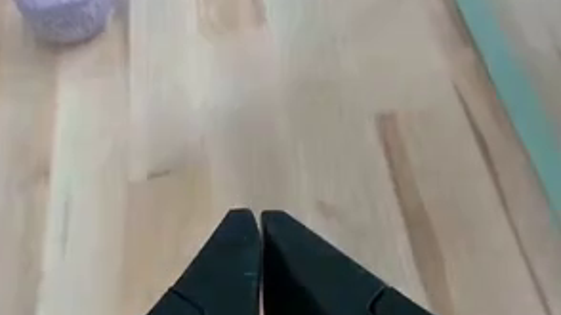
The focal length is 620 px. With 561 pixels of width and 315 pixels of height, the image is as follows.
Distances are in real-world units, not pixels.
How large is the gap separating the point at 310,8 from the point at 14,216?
0.684 feet

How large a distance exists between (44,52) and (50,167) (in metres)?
0.093

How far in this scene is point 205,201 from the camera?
31.2 cm

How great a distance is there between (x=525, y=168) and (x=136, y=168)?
19.2 centimetres

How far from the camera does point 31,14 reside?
0.362 meters

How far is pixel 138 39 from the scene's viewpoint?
382mm

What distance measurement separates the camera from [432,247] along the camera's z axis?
0.285 metres

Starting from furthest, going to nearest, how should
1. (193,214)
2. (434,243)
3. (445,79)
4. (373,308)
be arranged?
1. (445,79)
2. (193,214)
3. (434,243)
4. (373,308)

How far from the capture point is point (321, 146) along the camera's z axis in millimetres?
321

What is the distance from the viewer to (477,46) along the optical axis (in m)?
0.343

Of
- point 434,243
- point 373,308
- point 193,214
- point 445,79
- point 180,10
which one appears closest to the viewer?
point 373,308

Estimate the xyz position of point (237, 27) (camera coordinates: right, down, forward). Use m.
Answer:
(-0.027, -0.079, 0.376)

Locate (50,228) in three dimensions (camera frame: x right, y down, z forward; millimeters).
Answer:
(-121, 37, 315)

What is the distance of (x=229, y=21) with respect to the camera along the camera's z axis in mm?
379

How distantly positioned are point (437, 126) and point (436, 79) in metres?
0.030

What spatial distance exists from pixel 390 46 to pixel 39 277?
22.4cm

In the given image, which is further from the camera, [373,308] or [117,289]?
[117,289]

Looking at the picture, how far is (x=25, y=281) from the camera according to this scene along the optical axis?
0.984ft

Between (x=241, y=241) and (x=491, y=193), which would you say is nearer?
(x=241, y=241)

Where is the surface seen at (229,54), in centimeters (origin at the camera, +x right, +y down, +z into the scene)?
(-3.1, -6.1, 36.5)

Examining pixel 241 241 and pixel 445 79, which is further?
pixel 445 79

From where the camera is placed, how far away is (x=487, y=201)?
0.963ft

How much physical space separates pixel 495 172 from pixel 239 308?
0.253m
